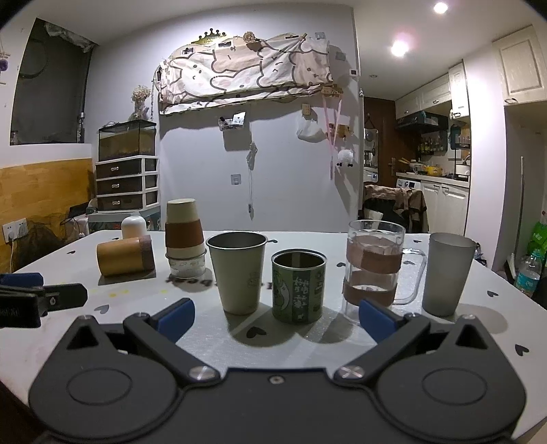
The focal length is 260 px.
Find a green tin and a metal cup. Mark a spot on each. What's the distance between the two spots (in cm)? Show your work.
Green tin: pixel (298, 287), depth ~ 30.3 cm
Metal cup: pixel (238, 272), depth ~ 31.5 cm
Offset across the image ~ 7.7 cm
Depth offset = 31.5 - 30.3 = 1.2 cm
Straight-line distance = sqrt(offset across the image**2 + depth offset**2) = sqrt(7.7**2 + 1.2**2) = 7.8 cm
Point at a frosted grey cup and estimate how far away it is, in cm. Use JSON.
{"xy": [448, 273], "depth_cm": 28.7}
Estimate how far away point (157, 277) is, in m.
0.451
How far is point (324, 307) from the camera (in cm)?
35.9
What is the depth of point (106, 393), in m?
0.040
